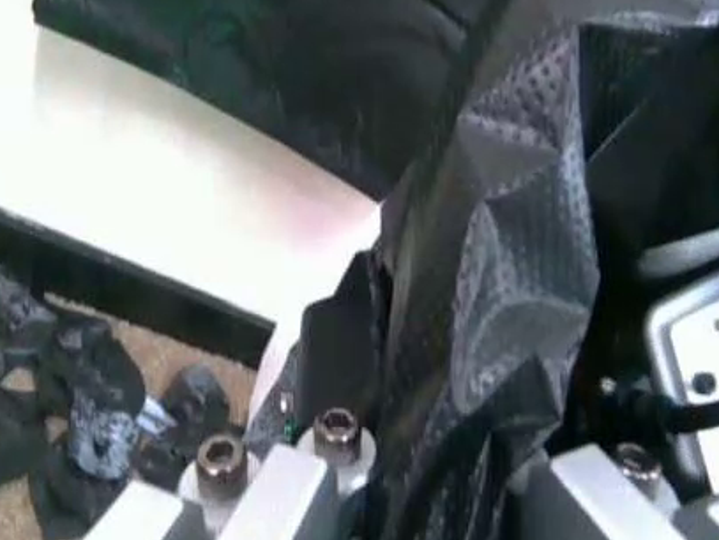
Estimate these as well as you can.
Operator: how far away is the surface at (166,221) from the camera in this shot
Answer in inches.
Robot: 19.1 inches.
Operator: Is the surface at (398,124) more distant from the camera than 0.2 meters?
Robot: Yes
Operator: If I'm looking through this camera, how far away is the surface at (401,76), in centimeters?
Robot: Estimated at 40.9 centimeters.
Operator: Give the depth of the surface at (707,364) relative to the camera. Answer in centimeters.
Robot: Roughly 16.3 centimeters from the viewpoint.
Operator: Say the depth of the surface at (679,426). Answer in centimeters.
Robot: Around 16.3 centimeters.
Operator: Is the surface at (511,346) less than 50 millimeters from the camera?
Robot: No
